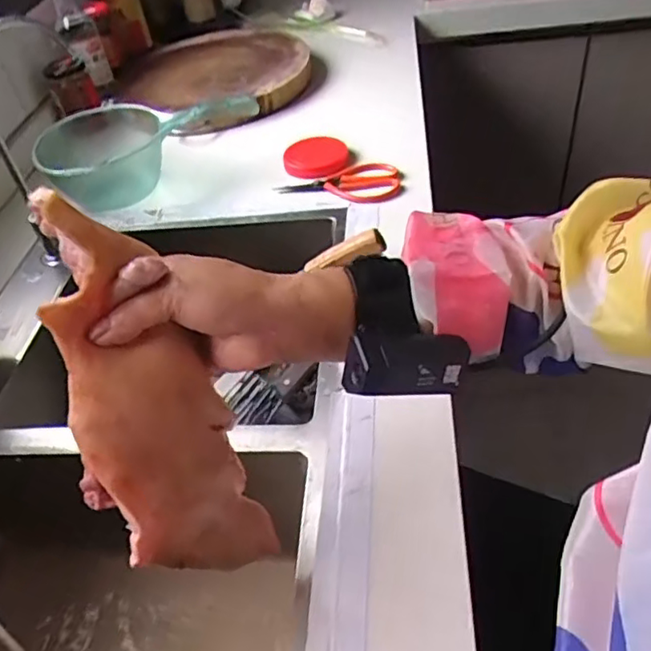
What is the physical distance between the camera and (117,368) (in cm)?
33.4

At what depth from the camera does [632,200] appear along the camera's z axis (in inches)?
13.88

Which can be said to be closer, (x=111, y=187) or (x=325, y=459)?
(x=325, y=459)

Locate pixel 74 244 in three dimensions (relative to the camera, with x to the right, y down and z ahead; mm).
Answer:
(-132, -43, 318)

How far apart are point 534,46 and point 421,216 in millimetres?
969

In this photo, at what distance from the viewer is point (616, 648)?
0.288 m

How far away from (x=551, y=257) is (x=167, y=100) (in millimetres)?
958

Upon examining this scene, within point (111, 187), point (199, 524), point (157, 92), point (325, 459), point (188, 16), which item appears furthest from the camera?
point (188, 16)

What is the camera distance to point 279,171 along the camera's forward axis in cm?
88.4

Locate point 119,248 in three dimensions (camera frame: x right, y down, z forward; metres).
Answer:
(-0.112, -0.042, 0.328)

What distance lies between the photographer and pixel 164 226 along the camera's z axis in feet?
2.507

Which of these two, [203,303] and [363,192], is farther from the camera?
[363,192]

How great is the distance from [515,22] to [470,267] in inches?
41.90

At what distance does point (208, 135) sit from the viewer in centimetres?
90.2

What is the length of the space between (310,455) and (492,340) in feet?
0.624

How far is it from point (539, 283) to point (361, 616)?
0.240 m

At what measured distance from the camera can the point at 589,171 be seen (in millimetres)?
1382

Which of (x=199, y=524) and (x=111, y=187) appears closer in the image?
(x=199, y=524)

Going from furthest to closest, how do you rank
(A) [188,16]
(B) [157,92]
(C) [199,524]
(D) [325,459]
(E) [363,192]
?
(A) [188,16]
(B) [157,92]
(E) [363,192]
(D) [325,459]
(C) [199,524]

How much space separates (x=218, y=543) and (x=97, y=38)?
2.939ft

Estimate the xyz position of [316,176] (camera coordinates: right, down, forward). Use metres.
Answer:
(-0.012, -0.194, 0.787)

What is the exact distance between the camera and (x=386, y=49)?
3.640ft

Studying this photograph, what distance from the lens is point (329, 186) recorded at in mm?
761
